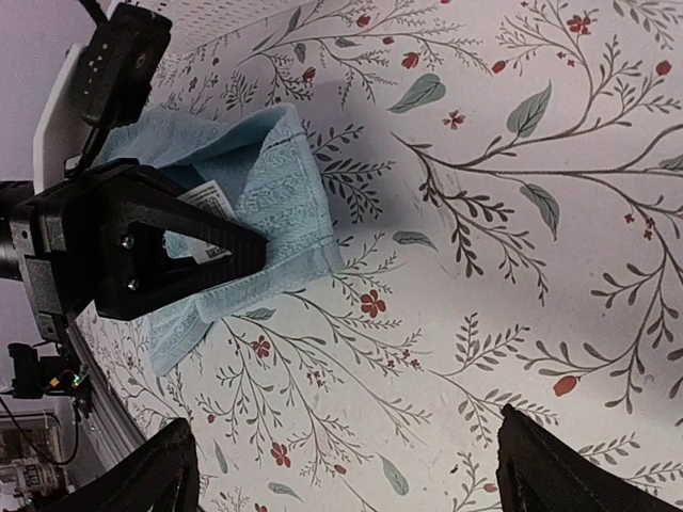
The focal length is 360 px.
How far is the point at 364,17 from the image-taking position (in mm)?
207

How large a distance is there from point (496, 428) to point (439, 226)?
0.10 metres

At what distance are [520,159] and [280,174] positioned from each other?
109 mm

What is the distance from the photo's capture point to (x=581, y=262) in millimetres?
129

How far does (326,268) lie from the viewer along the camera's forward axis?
0.507 ft

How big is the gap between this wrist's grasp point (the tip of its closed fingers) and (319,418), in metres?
0.11

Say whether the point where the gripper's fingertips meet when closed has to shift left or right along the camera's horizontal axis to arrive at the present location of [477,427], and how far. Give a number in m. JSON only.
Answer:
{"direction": "right", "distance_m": 0.060}

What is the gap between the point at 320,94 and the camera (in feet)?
0.72

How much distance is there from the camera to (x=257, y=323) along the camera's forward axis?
23.2 cm

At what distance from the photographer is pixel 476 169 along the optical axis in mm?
160

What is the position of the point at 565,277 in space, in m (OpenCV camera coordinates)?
(0.092, 0.010, 0.132)

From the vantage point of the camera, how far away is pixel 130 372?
35.1 centimetres

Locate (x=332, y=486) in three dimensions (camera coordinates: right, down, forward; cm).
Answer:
(-0.6, 13.9, 18.6)

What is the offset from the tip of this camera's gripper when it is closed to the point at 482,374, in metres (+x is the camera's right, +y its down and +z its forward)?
(0.061, 0.002, 0.055)

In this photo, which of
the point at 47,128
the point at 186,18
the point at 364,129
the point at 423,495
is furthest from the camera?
the point at 186,18

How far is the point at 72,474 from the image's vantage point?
0.58 m

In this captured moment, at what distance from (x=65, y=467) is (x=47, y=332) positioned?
91.5cm

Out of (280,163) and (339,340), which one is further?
(339,340)

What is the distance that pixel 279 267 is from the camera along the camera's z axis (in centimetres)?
16.3

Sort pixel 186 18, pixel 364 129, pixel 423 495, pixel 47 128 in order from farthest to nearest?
pixel 186 18 > pixel 364 129 > pixel 423 495 > pixel 47 128

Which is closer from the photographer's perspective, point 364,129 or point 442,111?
point 442,111

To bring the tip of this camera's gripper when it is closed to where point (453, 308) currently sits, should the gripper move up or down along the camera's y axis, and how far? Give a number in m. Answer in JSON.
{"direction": "up", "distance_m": 0.027}

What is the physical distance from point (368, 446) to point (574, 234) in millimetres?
146

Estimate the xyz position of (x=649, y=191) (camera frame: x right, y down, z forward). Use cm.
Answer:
(12.7, -2.6, 11.2)

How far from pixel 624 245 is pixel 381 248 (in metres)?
0.12

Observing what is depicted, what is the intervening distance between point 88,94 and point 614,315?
0.761 feet
